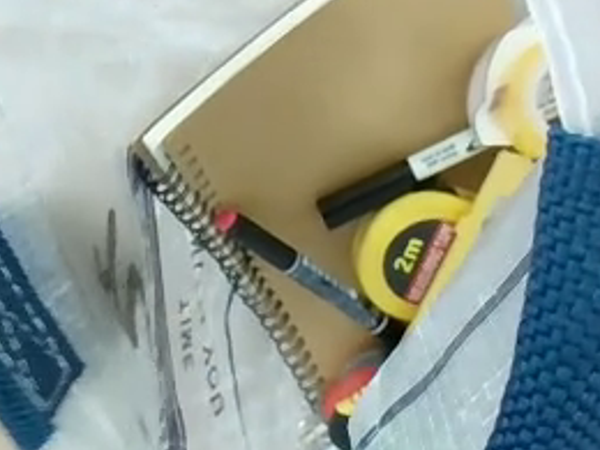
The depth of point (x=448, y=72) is 13.2 inches.
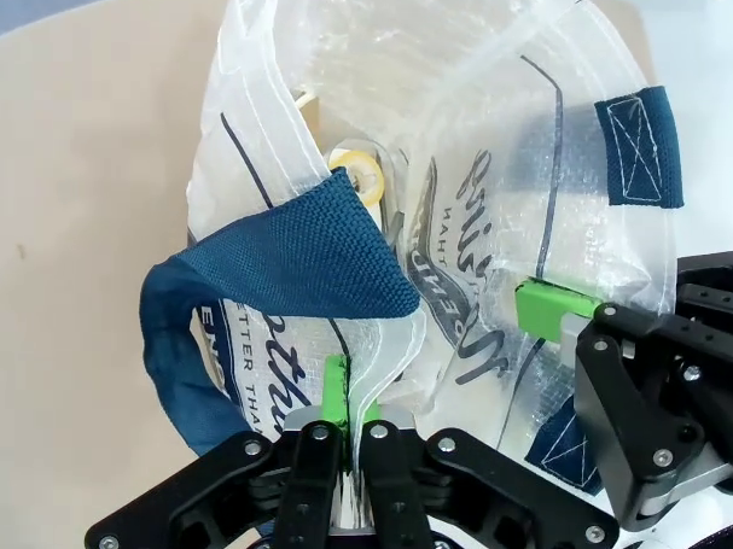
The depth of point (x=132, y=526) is 2.8 inches.
